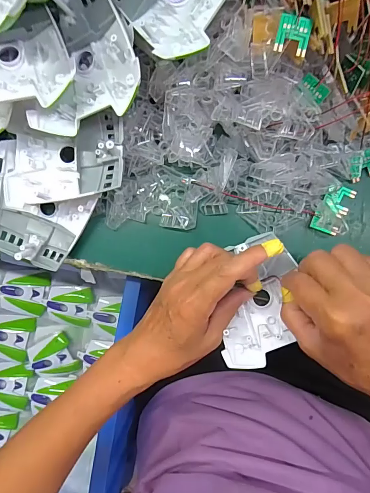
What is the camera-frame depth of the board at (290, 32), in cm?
24.7
